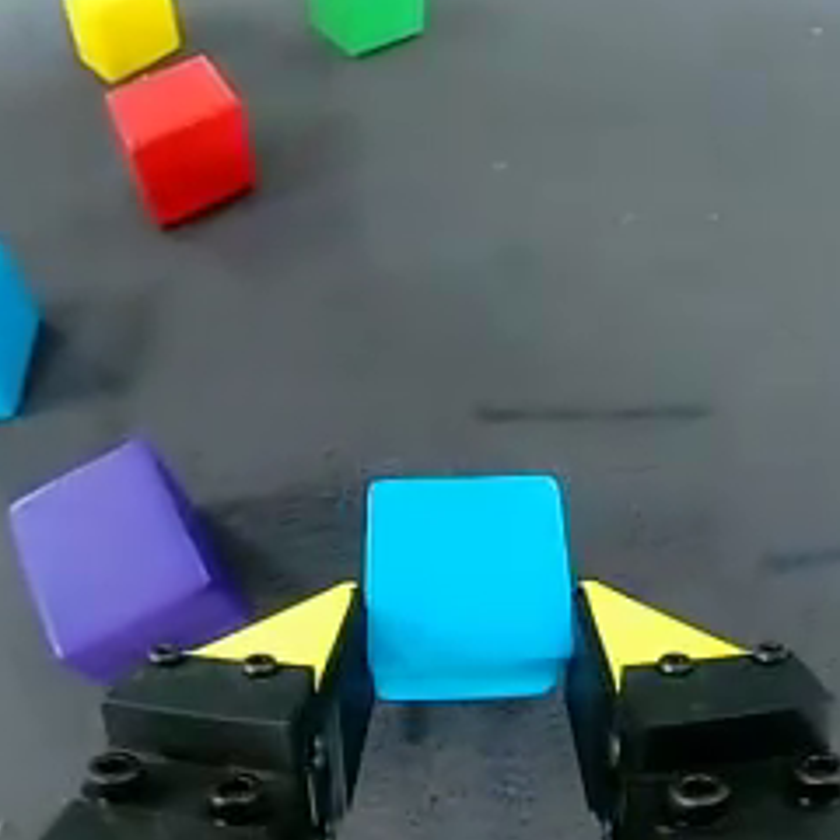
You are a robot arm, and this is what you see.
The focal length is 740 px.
Side to side, the width of the blue cube at pixel (467, 586) is about 3.0 centimeters.
From the viewpoint of this photo, the purple cube at pixel (127, 554) is 10.3 centimeters away.
The blue cube at pixel (467, 586) has a depth from the camera of 10.1 centimeters.
